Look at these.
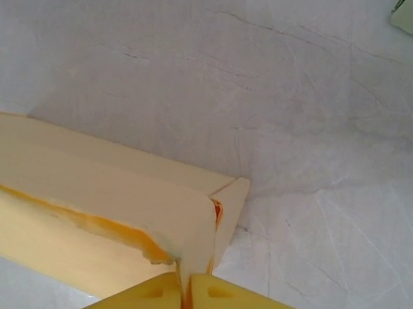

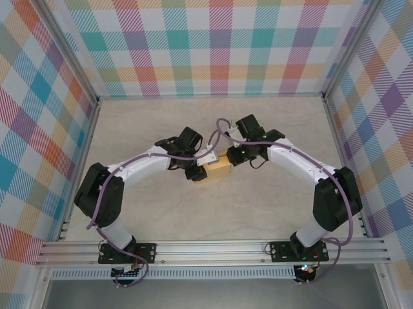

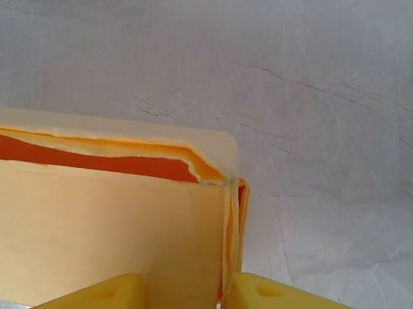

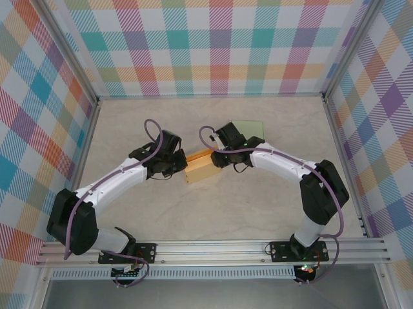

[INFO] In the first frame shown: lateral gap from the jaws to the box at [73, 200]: Left 3.3 cm.
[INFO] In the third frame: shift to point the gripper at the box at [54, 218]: Left 3.4 cm, up 1.6 cm.
